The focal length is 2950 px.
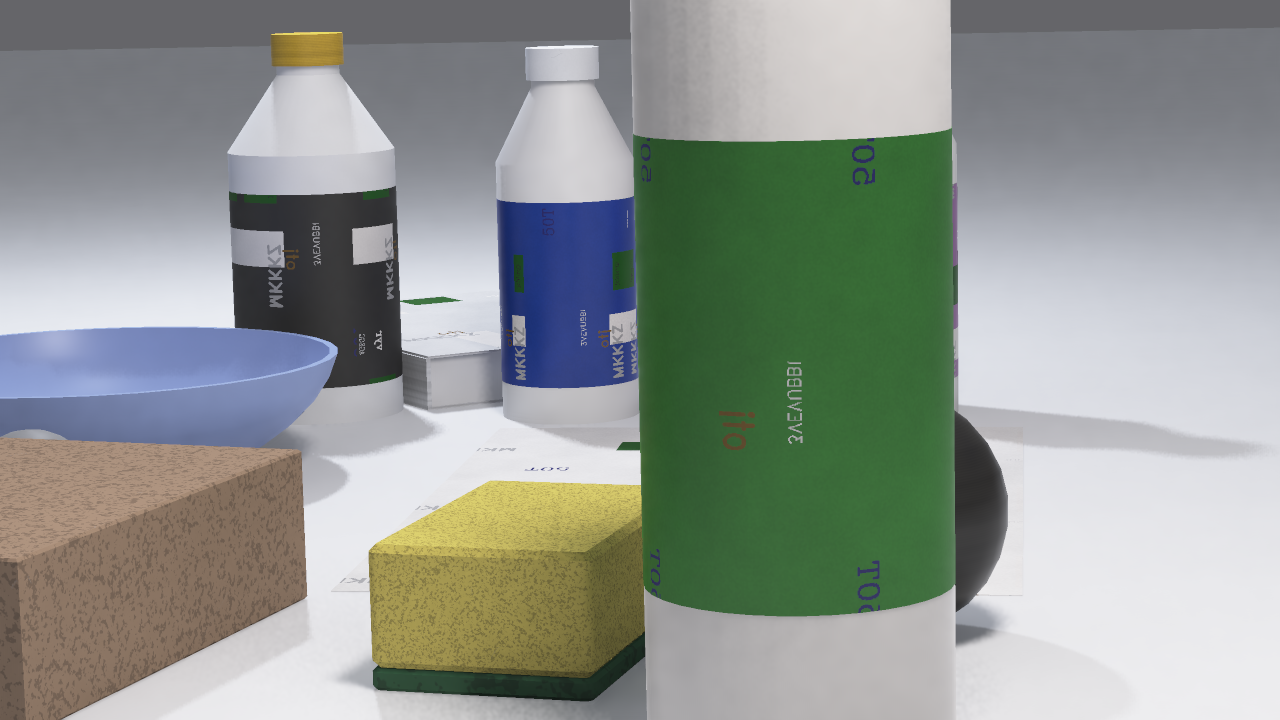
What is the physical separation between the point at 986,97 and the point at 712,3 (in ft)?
9.056

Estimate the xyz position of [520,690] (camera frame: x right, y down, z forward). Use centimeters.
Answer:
(-3.1, 8.6, 77.0)

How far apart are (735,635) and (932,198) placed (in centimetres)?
11.2

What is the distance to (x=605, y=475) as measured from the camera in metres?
1.083

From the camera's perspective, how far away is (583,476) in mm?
1082

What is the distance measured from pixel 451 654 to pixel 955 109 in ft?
8.094

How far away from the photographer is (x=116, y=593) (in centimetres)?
78.4

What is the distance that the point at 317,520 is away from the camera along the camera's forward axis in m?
1.013

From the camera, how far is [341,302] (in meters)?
1.209

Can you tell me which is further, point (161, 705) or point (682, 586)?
point (161, 705)

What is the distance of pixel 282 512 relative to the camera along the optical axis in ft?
2.873

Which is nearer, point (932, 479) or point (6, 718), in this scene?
point (932, 479)

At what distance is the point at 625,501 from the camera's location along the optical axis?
82.8 cm

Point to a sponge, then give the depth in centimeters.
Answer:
(512,593), 76.6 centimeters

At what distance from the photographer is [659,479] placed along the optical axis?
698 millimetres

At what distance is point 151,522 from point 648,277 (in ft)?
0.601

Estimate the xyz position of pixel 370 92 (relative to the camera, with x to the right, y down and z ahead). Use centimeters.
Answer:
(-34.9, -34.7, 382.0)
